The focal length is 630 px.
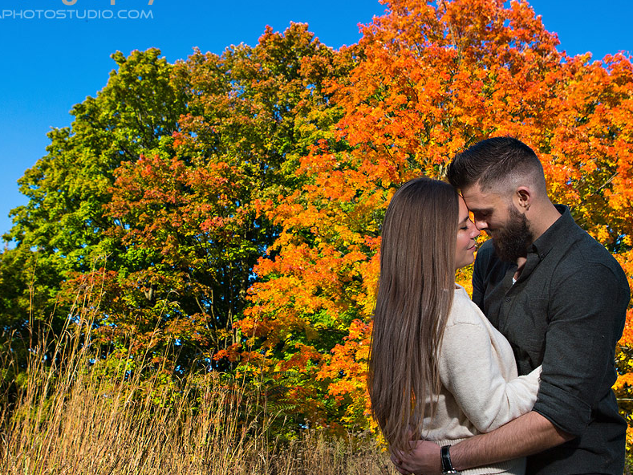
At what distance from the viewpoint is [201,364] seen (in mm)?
5402

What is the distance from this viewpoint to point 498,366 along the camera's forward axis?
1797mm

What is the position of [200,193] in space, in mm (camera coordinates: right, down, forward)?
(-2823, -1064, 15378)

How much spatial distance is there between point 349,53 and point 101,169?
7.57 m

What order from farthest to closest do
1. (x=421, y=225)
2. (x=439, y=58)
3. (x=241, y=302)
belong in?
1. (x=241, y=302)
2. (x=439, y=58)
3. (x=421, y=225)

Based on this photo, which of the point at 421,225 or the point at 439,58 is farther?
the point at 439,58

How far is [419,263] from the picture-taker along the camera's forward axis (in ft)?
5.96

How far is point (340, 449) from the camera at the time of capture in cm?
761

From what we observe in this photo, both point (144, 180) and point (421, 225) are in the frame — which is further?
point (144, 180)

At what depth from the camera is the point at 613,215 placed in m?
11.8

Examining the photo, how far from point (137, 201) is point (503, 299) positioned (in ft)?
46.5

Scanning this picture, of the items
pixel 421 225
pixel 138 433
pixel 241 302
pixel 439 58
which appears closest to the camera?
pixel 421 225

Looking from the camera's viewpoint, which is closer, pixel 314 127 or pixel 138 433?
pixel 138 433

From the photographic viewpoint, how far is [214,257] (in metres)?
15.5

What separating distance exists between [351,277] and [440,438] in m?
10.2

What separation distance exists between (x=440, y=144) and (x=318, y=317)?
4816 millimetres

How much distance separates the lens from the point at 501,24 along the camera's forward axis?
490 inches

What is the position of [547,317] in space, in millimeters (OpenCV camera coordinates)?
(689, 238, 1846)

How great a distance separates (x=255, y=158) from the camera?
17072 millimetres

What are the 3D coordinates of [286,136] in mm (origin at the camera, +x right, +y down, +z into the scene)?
(-810, -2769, 17223)

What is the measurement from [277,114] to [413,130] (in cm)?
811

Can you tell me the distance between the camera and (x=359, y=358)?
920cm

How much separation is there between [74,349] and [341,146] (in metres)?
12.4
